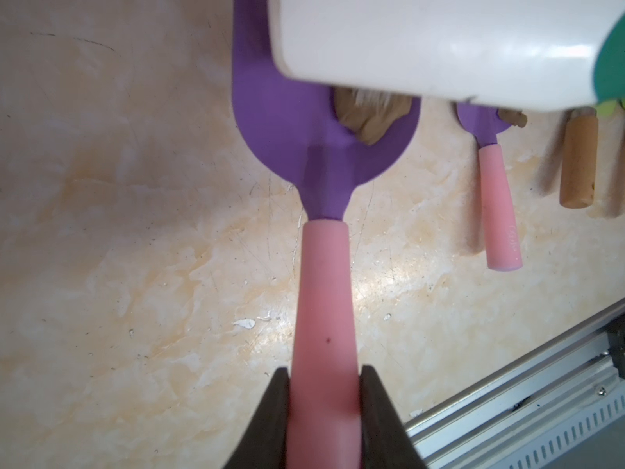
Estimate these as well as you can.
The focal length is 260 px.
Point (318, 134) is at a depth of 0.11 metres.
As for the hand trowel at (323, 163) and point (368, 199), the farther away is point (368, 199).
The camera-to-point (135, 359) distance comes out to 0.21 metres.
